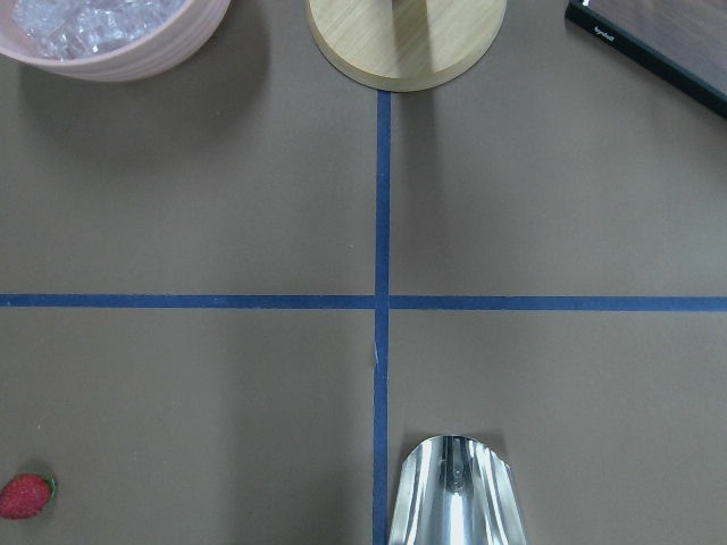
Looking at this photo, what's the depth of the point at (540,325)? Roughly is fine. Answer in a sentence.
The point at (540,325) sits 37 cm from the camera.
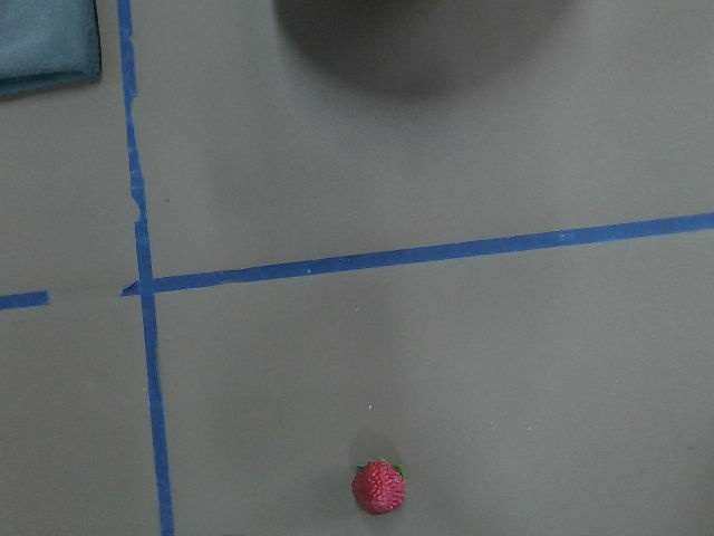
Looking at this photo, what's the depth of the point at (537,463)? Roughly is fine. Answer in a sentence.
The point at (537,463) sits 32 cm from the camera.
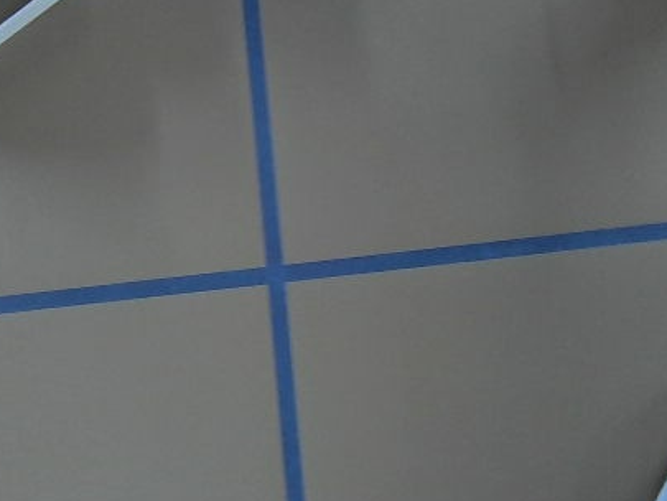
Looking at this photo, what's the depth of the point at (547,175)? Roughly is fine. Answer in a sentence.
The point at (547,175) sits 44 cm from the camera.
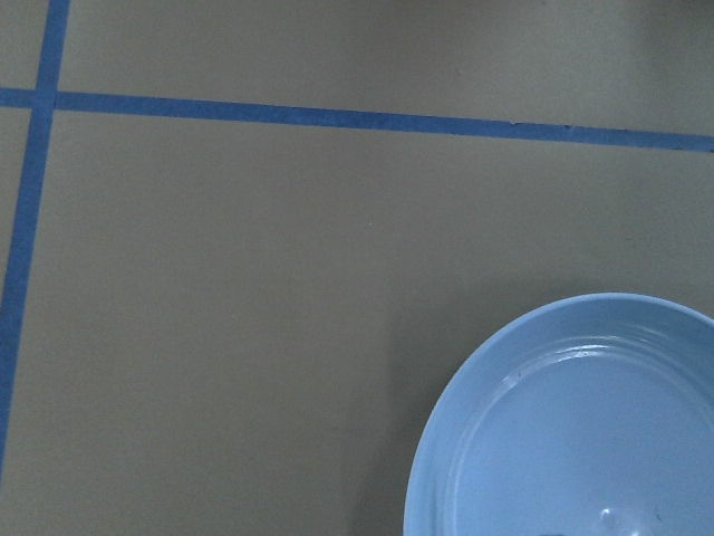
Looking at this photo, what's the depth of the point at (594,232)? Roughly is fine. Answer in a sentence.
The point at (594,232) sits 27 cm from the camera.
